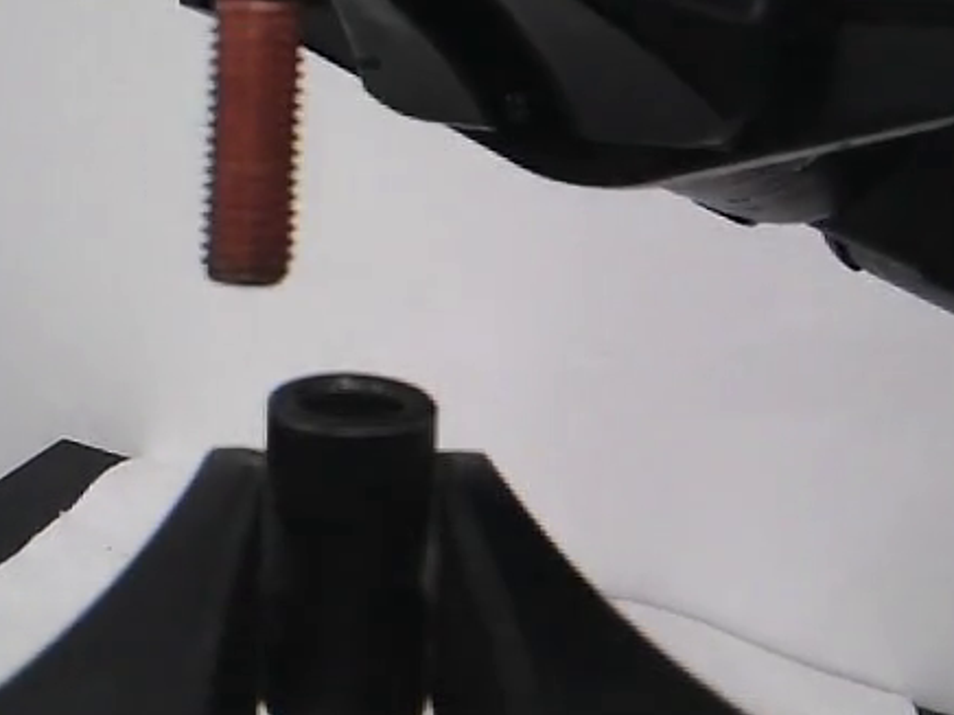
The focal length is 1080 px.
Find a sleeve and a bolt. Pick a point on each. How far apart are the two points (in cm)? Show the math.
Sleeve: at (346, 622), depth ≈ 10.1 cm
Bolt: at (248, 143), depth ≈ 9.3 cm
Difference across the image ≈ 4.5 cm
Depth difference = 10.1 − 9.3 = 0.8 cm
Distance = √(difference across the image² + depth difference²) = √(4.5² + 0.8²) = 4.6 cm
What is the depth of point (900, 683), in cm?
67.6
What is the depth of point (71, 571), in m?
0.733
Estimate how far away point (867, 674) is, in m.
0.683
